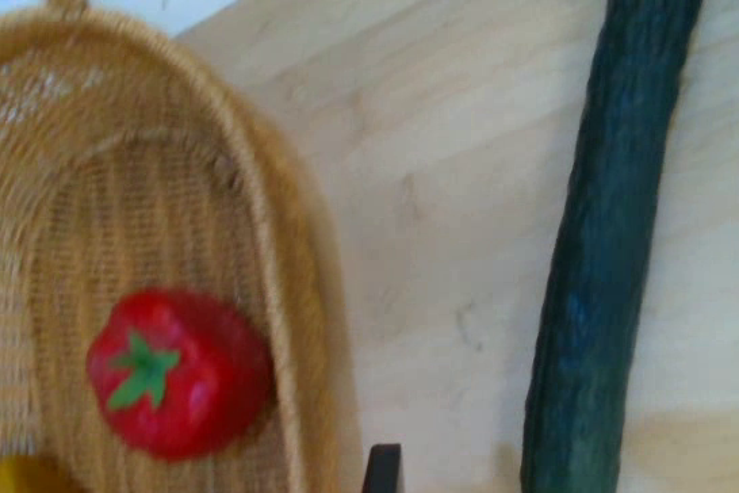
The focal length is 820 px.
Which way, right or left in the camera view, would the cucumber need to slide to close the horizontal gap with the tomato at pixel (x=177, y=373)? left
Measuring horizontal pixel position from the image's left edge, is the cucumber farther from that edge than the tomato at pixel (x=177, y=373)? yes
Reading the image from its top edge downward, does the tomato at pixel (x=177, y=373) come before the cucumber? no
